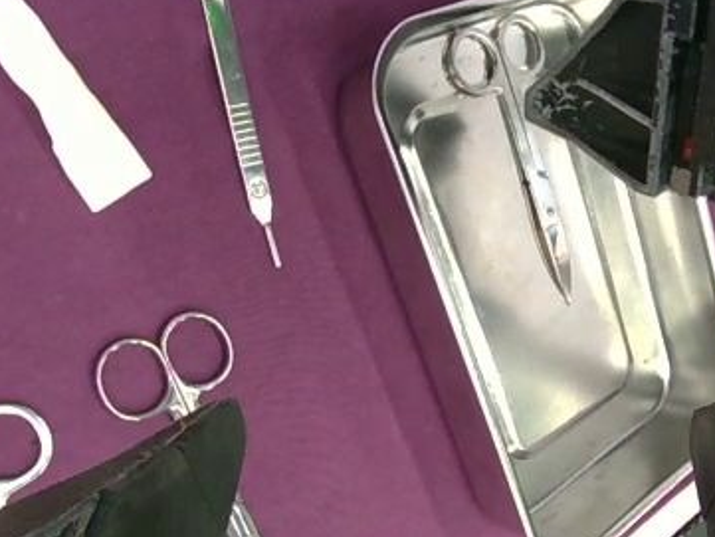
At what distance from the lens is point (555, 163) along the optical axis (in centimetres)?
36.9

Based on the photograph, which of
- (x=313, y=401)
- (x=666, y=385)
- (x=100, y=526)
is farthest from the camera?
(x=666, y=385)

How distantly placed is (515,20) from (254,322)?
0.178 metres

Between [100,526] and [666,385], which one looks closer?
[100,526]

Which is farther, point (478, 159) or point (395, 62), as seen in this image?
point (478, 159)

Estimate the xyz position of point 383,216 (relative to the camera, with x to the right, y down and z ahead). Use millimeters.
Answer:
(11, -20, 311)

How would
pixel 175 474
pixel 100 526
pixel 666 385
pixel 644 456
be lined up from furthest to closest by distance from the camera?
pixel 666 385
pixel 644 456
pixel 175 474
pixel 100 526

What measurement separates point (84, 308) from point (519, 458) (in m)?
0.208

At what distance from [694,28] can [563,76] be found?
0.067 metres

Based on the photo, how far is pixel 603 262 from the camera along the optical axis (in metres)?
0.386

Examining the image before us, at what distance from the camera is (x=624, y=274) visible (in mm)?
393

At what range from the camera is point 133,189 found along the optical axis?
0.278m

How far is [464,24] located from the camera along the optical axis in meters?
0.308

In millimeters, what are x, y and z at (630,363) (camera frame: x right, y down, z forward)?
(147, 51, 399)

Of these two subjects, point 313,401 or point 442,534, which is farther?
point 442,534

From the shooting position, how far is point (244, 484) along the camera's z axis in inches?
11.76

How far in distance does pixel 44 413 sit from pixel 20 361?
19 mm

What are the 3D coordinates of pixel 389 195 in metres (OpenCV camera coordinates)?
(0.013, -0.027, 0.295)

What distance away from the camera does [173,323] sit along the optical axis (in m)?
0.283

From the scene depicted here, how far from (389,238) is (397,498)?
113mm

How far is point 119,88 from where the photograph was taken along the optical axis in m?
0.275

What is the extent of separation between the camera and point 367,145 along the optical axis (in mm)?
296

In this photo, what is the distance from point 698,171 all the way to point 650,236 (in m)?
0.175
